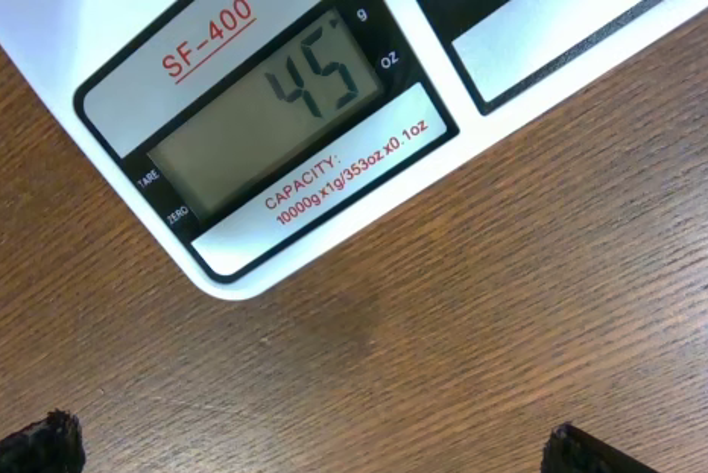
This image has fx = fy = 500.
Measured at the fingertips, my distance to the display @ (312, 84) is 7.5 cm.
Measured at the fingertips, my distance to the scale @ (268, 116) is 7.0 cm.
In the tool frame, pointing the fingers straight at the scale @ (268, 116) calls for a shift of 1.1 cm left and 5.6 cm up.
